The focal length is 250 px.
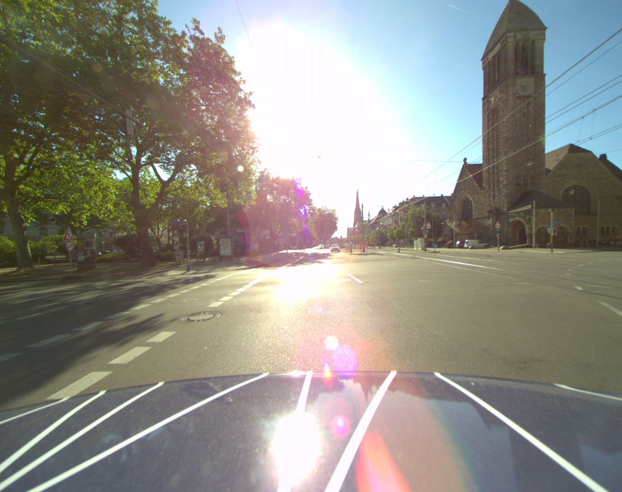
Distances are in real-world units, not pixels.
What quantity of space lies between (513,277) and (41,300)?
18.0 meters

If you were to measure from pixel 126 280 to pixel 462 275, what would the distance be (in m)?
17.5

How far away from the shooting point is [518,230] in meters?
47.8

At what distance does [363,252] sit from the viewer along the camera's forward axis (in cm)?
3529

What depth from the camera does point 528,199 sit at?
149 ft

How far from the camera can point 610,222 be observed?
48.5 meters

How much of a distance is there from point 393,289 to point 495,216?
54860 mm

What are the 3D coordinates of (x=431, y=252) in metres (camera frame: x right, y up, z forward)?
(15.78, -0.82, 32.50)

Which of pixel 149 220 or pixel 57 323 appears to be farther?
pixel 149 220

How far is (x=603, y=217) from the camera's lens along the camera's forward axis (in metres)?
48.6

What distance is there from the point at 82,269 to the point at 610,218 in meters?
81.5

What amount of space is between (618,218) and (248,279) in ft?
239

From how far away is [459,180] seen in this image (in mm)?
64337

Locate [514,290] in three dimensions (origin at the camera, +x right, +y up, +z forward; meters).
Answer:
(6.60, -1.46, 8.05)

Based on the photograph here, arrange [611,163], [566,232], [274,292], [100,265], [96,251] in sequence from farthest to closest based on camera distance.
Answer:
[611,163] → [566,232] → [100,265] → [96,251] → [274,292]

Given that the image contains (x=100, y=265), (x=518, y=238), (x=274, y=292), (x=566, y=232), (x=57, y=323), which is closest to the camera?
(x=57, y=323)

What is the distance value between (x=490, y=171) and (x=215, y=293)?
2482 inches

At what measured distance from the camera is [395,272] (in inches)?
520

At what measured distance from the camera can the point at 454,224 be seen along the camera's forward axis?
60.7 m

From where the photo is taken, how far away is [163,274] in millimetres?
16112

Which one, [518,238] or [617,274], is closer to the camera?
[617,274]

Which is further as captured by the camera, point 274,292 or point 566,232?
point 566,232

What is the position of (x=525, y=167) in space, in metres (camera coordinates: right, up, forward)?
(41.08, 14.99, 47.67)
